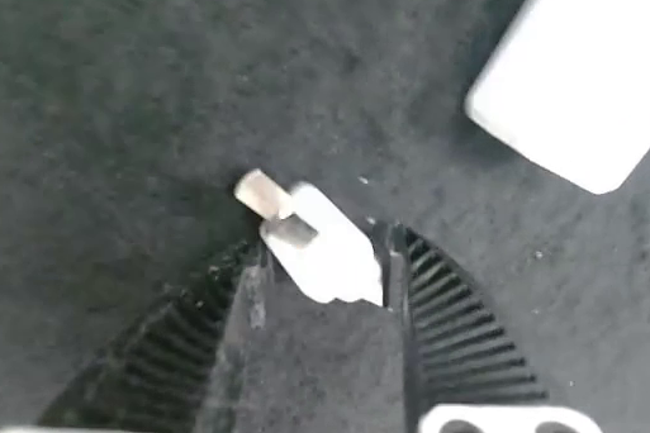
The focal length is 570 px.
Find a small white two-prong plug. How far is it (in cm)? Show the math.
Pixel: (323, 243)
Opposite edges: (284, 269), (341, 212)
Size in the image = √((341 − 284)² + (269 − 212)²) = 81 px
Actual size ≈ 1.6 cm
Distance from the camera = focal length × actual size ÷ size in the image = 570 × 1.6 ÷ 81 = 11.3 cm
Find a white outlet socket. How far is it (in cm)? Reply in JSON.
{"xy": [598, 50], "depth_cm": 10.3}
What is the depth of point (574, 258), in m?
0.161
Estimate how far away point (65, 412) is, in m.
0.080
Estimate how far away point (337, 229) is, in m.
0.116
